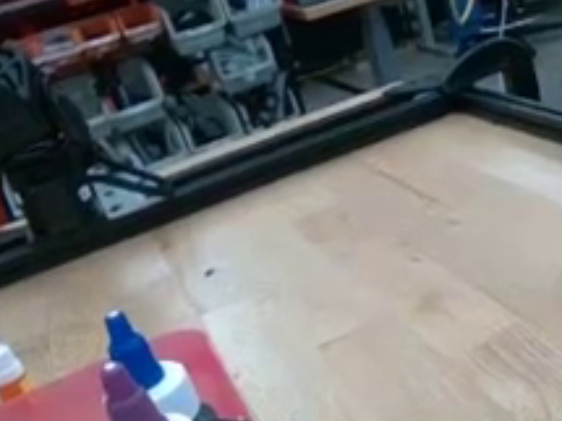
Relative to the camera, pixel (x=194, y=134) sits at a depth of 228.9 cm.
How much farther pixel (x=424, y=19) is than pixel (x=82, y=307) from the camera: 291.9 cm.
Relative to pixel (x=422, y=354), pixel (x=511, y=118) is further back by 28.0 cm.
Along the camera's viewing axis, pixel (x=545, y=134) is 64.7 cm out.
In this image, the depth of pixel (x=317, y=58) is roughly 270.2 cm.
